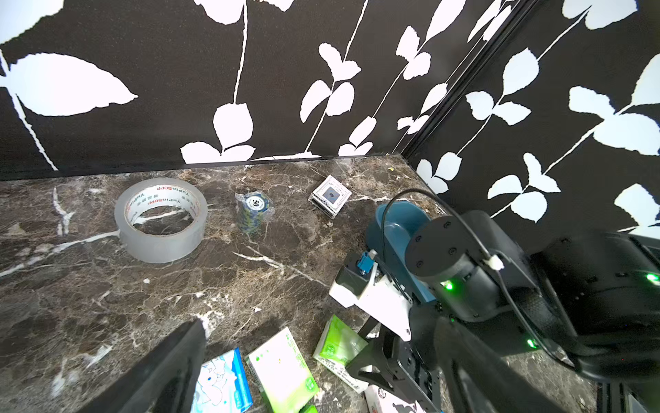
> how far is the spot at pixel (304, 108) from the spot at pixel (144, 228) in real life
13.6 inches
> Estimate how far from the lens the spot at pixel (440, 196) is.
32.9 inches
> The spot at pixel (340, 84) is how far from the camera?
19.3 inches
